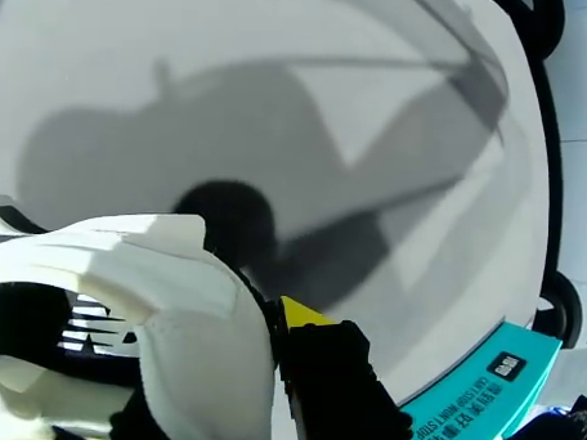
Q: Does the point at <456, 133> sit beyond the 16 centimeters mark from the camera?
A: yes
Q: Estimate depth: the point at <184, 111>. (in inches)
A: Its depth is about 6.3 inches.
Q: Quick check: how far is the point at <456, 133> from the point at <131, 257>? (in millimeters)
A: Somewhere around 315 millimeters.
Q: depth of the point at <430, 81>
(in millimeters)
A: I'd say 236 millimeters.
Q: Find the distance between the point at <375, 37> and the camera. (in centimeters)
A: Looks like 20.7 centimeters.
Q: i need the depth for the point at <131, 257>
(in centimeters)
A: It's roughly 7.9 centimeters from the lens.
